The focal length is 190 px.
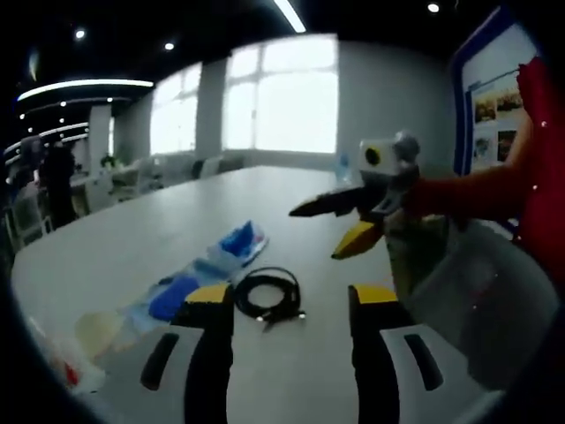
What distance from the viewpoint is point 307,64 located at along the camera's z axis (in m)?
1.958

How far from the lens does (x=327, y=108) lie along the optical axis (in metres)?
2.081

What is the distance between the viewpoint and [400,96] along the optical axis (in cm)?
168.1

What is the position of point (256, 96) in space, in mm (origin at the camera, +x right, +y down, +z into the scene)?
(-483, -1589, 2328)

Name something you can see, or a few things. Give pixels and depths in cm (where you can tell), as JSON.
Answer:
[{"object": "blue pouch", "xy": [238, 240], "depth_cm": 41.5}, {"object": "coiled black cable", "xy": [267, 299]}, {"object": "pale cup", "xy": [99, 329]}, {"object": "bottle", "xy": [343, 166], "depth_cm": 152.2}, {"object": "desk", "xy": [132, 247], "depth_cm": 36.1}]

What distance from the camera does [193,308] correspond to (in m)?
0.073

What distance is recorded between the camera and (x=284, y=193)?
941 millimetres

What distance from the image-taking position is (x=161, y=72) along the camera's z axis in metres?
2.614

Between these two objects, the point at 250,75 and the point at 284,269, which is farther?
the point at 250,75

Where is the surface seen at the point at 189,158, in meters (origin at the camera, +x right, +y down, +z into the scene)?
(-1.400, -0.679, 2.276)

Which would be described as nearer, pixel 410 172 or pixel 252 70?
pixel 410 172

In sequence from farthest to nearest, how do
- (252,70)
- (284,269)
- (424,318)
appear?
(252,70)
(284,269)
(424,318)

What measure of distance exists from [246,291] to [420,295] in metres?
0.294

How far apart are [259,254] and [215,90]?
3118mm

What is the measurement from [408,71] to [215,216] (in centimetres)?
260.0

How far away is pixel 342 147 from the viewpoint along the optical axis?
2144 millimetres

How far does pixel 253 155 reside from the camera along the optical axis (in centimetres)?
260.5

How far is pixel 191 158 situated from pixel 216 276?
247.0 cm
